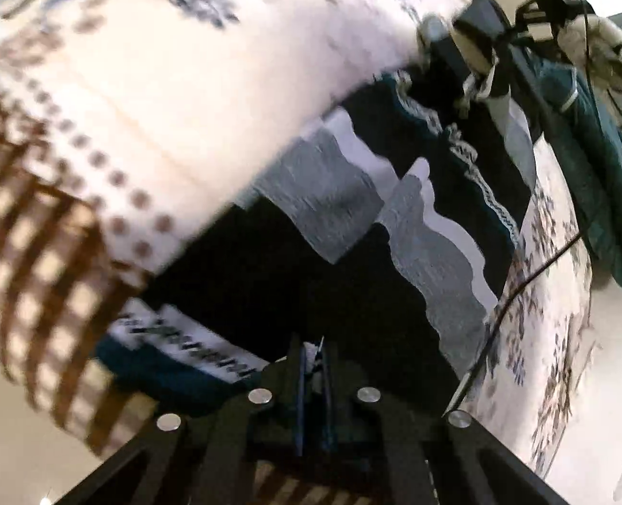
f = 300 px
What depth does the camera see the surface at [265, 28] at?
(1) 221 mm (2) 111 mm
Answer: (1)
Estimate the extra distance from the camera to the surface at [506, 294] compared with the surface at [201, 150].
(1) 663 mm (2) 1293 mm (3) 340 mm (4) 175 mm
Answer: (4)
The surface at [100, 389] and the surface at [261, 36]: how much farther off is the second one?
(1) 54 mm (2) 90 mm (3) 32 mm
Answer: (2)
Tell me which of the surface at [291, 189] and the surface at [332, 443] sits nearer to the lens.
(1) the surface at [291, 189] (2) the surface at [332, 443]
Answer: (2)
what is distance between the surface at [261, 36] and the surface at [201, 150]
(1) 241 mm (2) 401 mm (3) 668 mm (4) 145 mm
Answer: (4)
